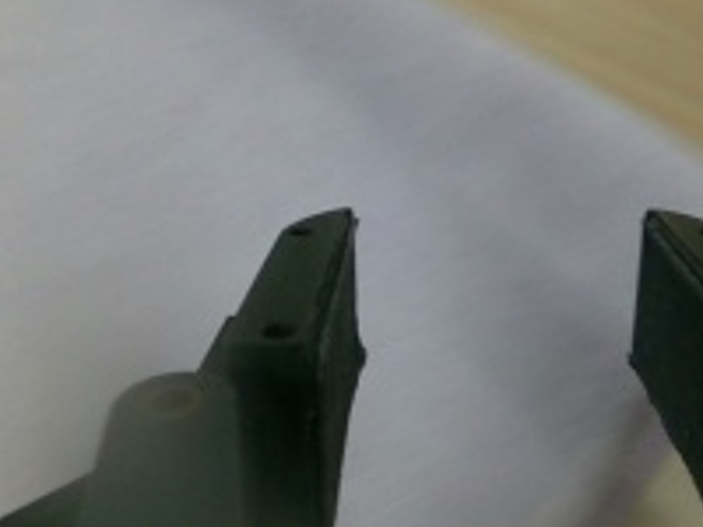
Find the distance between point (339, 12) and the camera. About 206 mm.
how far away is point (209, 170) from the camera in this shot Around 190 mm.
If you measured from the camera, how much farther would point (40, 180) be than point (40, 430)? Around 32 mm, I think.
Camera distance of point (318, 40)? 203 mm from the camera.
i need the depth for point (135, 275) Point (135, 275) sits about 181 mm away.
